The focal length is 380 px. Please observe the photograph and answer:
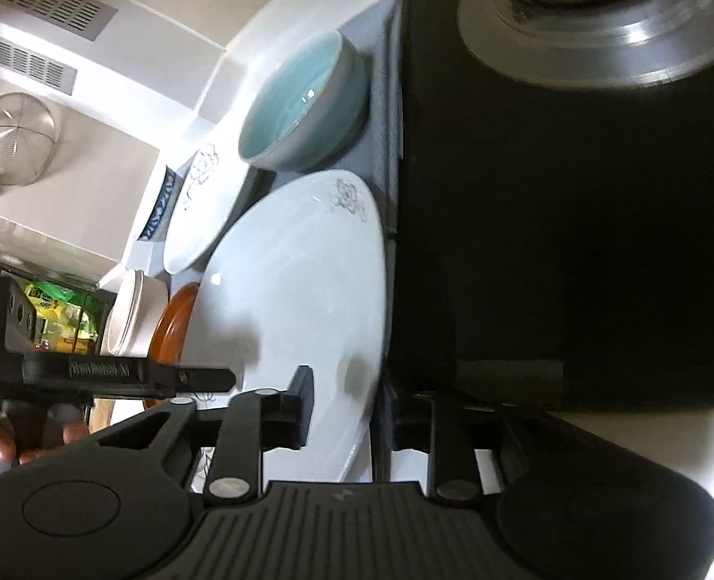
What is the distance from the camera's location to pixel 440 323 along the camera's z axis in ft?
0.552

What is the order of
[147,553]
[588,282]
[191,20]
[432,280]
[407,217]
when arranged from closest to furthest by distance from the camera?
[147,553] → [588,282] → [432,280] → [407,217] → [191,20]

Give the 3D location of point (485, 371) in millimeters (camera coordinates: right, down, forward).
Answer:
(51, 32, 147)

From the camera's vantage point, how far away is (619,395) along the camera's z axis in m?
0.106

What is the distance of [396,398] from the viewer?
0.102 meters

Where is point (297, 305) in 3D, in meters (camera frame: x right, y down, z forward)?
(-0.033, 0.009, 0.216)

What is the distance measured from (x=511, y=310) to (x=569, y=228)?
0.133 ft

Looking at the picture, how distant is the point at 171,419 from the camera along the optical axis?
0.077 meters

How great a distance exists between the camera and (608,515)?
45mm

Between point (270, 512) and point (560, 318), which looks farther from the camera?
point (560, 318)

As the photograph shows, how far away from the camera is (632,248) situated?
0.115 metres

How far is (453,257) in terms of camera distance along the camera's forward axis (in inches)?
6.83

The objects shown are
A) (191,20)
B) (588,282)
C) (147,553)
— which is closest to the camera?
(147,553)

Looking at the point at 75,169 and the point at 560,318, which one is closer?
the point at 560,318

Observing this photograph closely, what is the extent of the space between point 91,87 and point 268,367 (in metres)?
0.552

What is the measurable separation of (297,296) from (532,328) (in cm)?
13.0

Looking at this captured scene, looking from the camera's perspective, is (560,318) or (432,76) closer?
(560,318)

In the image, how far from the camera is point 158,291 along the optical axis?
1.497 ft

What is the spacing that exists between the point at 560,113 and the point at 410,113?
0.101 meters

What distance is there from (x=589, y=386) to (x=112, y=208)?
2.183 ft

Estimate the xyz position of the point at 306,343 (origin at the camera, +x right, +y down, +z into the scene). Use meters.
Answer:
(-0.026, 0.028, 0.201)

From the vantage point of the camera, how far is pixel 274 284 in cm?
23.6

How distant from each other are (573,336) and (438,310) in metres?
0.063
